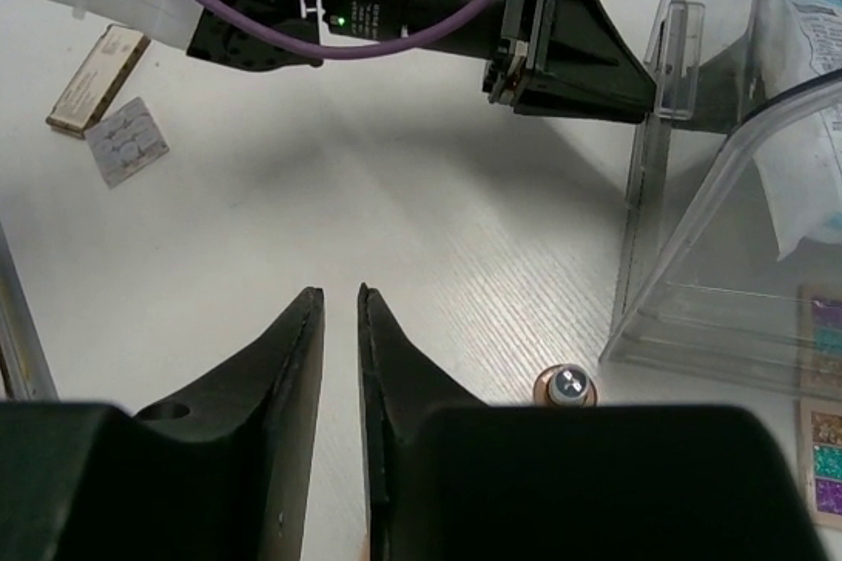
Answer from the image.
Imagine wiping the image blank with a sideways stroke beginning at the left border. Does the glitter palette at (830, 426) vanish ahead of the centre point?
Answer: No.
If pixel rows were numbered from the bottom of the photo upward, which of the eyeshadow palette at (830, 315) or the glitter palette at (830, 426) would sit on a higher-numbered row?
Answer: The eyeshadow palette.
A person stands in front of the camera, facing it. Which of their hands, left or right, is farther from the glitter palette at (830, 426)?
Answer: Right.
